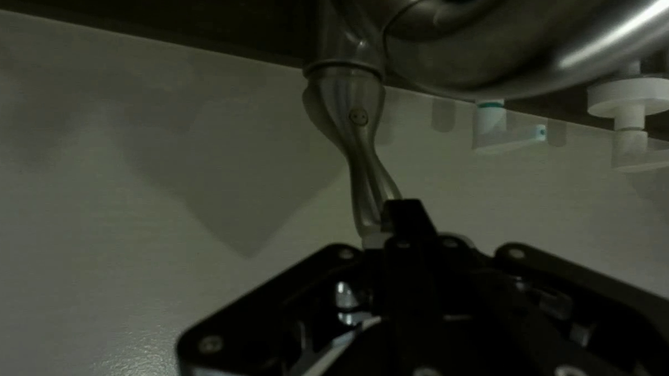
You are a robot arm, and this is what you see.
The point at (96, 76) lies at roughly twenty-nine centimetres from the camera.
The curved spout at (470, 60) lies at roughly eleven centimetres from the camera.
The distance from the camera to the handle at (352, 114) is twenty-two centimetres.
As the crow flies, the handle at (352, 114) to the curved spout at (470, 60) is twelve centimetres.
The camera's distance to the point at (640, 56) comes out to eight centimetres.
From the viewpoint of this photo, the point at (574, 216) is forty-three centimetres away.
